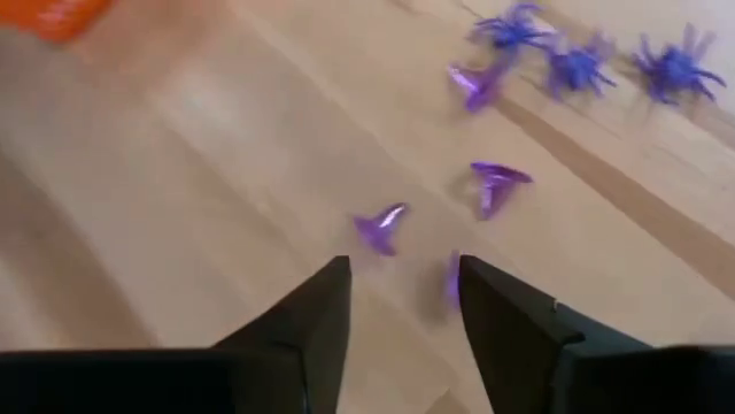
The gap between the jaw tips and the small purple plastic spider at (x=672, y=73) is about 13.4 centimetres.
